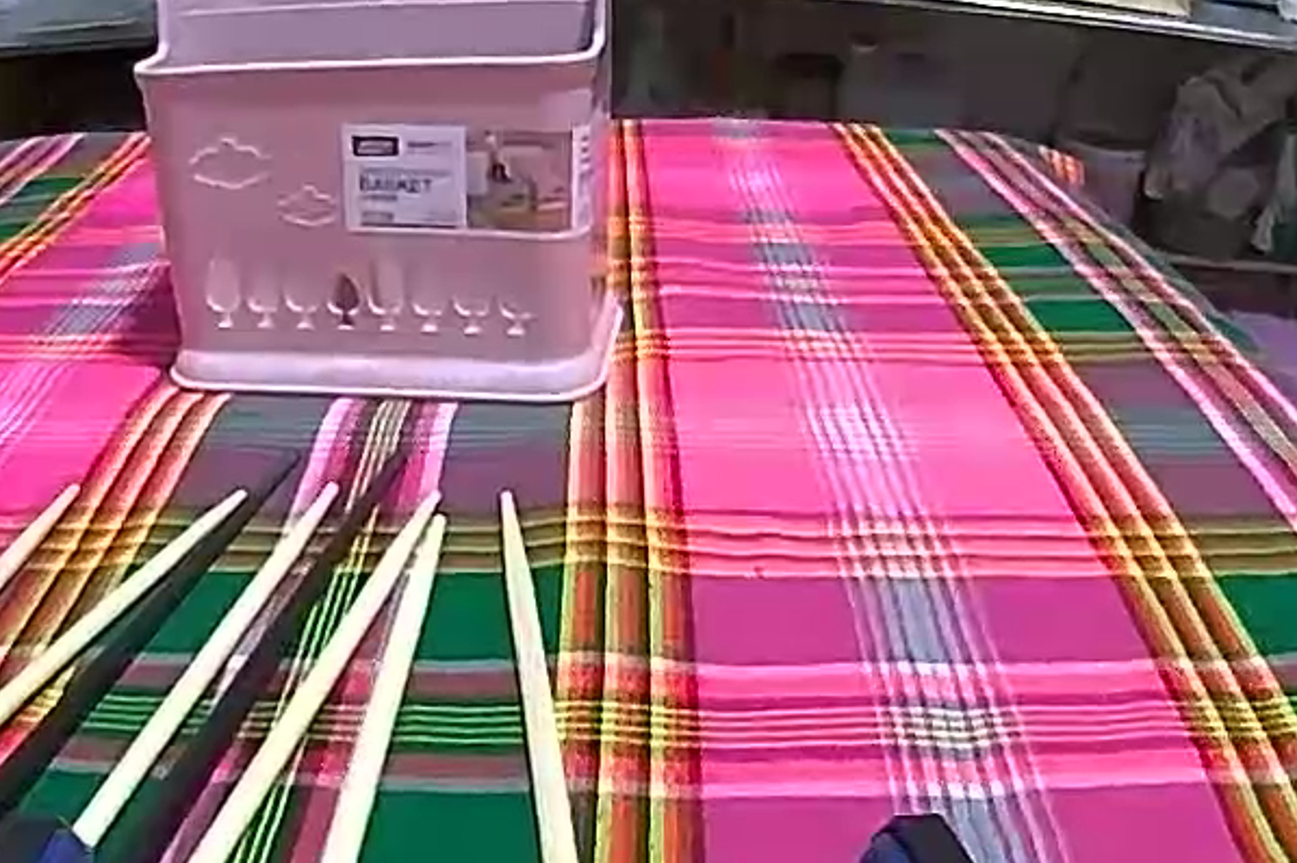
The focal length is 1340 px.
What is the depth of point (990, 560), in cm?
32.6
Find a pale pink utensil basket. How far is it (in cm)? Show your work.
Location: (369, 118)
Endpoints: (156, 174), (605, 166)
Apparent span = √((605 - 156)² + (174 - 166)²) = 449 px
Physical span ≈ 14.3 cm
Depth = focal length · physical span / apparent span = 1340 · 14.3 / 449 = 42.7 cm
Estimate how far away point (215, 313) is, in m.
0.436
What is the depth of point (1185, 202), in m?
1.491
